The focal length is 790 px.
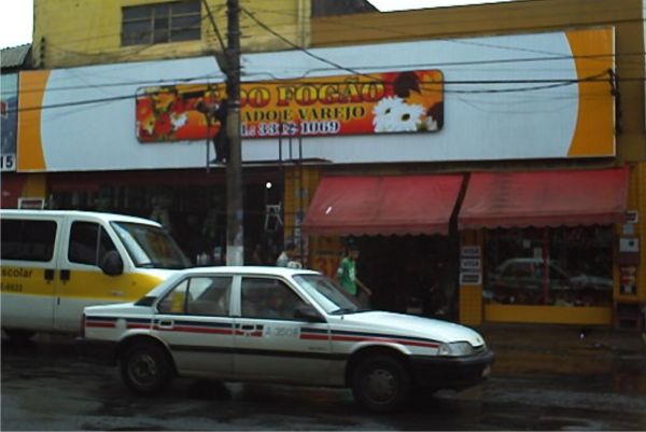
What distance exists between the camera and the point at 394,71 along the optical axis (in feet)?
57.9

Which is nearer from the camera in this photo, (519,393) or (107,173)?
(519,393)

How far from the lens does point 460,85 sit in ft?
56.2

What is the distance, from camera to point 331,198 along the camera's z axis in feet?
56.9

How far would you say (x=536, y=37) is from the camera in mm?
16625

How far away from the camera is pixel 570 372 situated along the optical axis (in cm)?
1134

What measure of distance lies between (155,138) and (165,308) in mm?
11468

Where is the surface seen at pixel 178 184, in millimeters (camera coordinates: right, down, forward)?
(-3587, -773, 19656)

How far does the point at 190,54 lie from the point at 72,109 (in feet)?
11.7

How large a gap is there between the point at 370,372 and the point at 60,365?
518 cm

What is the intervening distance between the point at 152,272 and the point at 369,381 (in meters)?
4.33

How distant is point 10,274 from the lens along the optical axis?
38.1ft

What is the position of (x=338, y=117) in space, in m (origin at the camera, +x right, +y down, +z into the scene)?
(0.35, -2.21, 17.89)

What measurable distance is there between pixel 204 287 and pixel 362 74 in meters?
10.2

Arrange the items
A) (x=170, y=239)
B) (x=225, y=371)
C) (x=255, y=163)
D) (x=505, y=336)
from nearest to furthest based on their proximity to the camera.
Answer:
1. (x=225, y=371)
2. (x=170, y=239)
3. (x=505, y=336)
4. (x=255, y=163)

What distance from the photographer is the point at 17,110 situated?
21219 millimetres

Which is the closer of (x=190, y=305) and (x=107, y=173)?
(x=190, y=305)

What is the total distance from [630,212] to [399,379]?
1002 cm

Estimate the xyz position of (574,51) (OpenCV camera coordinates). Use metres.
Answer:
(5.18, -3.40, 16.36)

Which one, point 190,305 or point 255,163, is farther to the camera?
point 255,163

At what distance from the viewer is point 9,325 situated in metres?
11.5

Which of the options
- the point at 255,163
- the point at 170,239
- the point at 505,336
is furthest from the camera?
the point at 255,163

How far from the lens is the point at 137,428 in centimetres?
712
